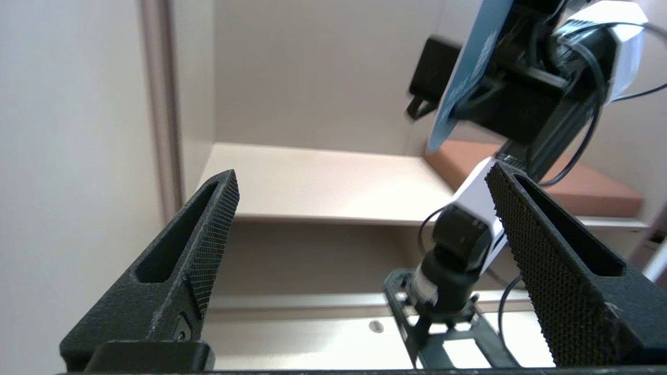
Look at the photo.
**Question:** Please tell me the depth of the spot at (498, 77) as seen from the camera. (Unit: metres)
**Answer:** Approximately 0.259 metres

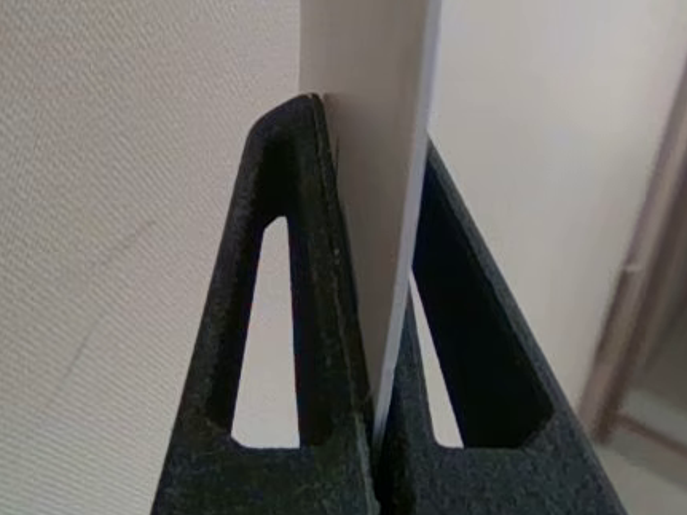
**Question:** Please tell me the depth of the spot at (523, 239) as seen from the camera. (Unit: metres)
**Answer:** Approximately 0.630 metres

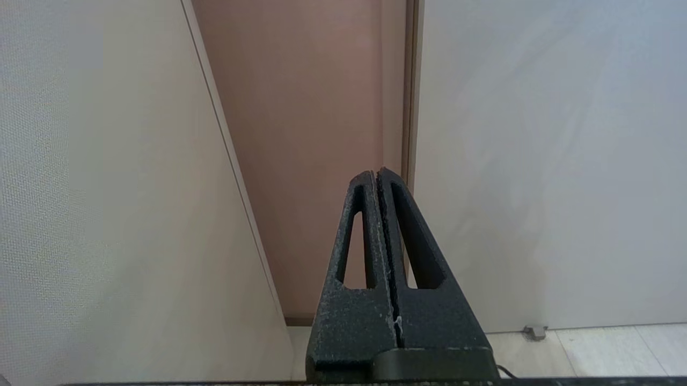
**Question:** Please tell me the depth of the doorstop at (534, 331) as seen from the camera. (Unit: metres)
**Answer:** Approximately 0.806 metres

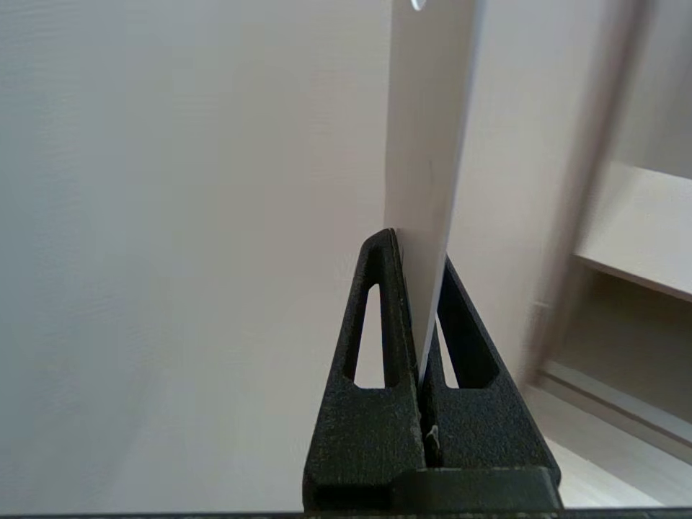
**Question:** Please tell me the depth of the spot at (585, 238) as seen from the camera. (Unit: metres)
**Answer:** Approximately 0.834 metres

